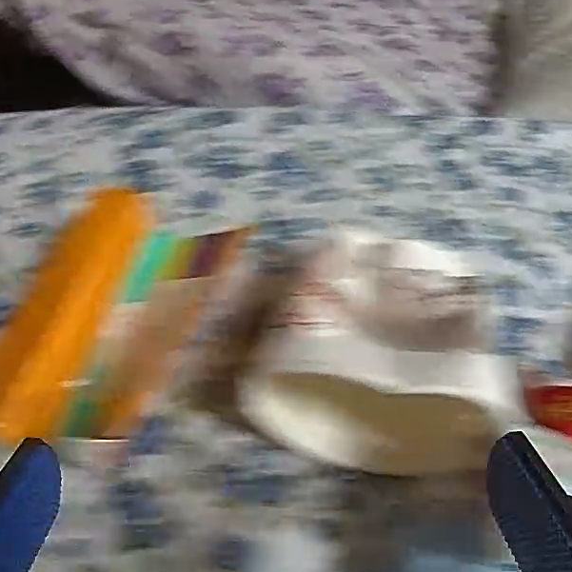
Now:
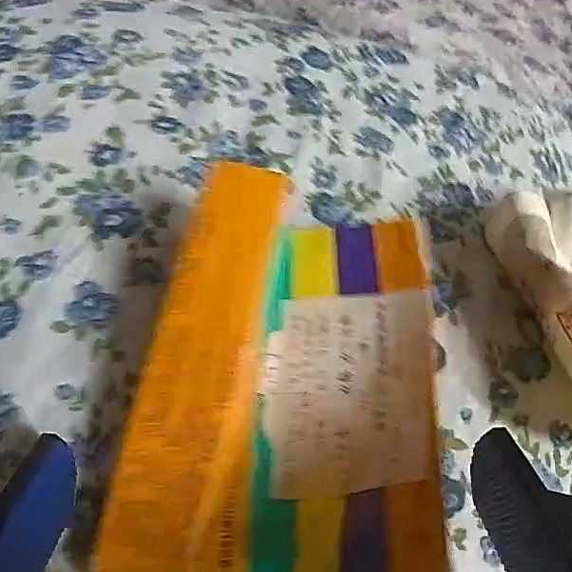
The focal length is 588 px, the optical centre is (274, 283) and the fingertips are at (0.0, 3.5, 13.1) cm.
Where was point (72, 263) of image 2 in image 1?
out of view
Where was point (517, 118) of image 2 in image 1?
[350, 142]
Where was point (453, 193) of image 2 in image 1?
[273, 230]
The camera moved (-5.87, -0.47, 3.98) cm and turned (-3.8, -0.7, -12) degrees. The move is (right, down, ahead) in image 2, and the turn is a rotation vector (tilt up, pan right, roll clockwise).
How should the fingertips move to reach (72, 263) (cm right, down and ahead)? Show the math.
Match in image 1: out of view, so can't triangulate
Estimated depth ~ 16.1 cm
Right of the camera ~ -5.8 cm
Down from the camera ~ -0.6 cm
From the fingertips = (right, down, depth) - fingertips = (-5.8, -0.6, 16.1) - (0.0, 3.5, 13.1) = (-5.8, -4.1, 3.0) cm
Between the fingers? no
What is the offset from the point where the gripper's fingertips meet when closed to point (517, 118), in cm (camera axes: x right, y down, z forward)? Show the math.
Match in image 1: (350, 142)
Lens distortion: too large to triangulate
Estimated depth ~ 26.4 cm
Right of the camera ~ 12.0 cm
Down from the camera ~ -8.1 cm
From the fingertips = (right, down, depth) - fingertips = (12.0, -8.1, 26.4) - (0.0, 3.5, 13.1) = (12.0, -11.6, 13.3) cm
Between the fingers? no
